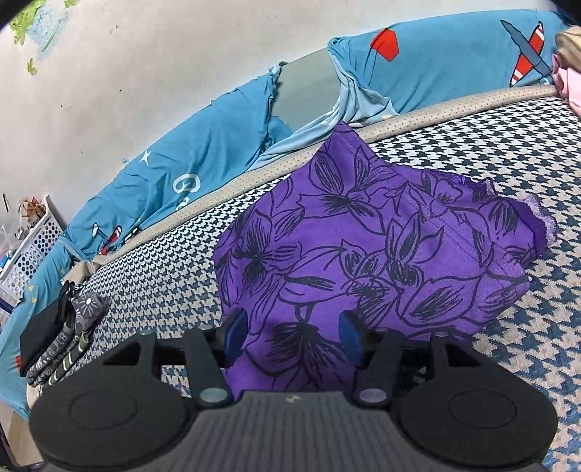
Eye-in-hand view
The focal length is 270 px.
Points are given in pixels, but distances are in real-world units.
What distance is there between the spot at pixel (105, 78) and the spot at pixel (441, 57)? Roughly is fine.
740 millimetres
What's the straight distance from the spot at pixel (373, 27) over to the spot at pixel (440, 271)? Roughly is fine.
492 millimetres
how much further is the spot at pixel (105, 78) than the spot at pixel (373, 27) from the cam
Roughly is fine.
81 millimetres
please estimate depth for the spot at pixel (292, 109)
Roughly is fine.
427 millimetres
I'd like the distance from the camera to the spot at pixel (441, 57). Roughly is fine.
317 millimetres
Please tell me the depth of the spot at pixel (92, 82) as seen from the camera. Roughly is fine.
450 millimetres
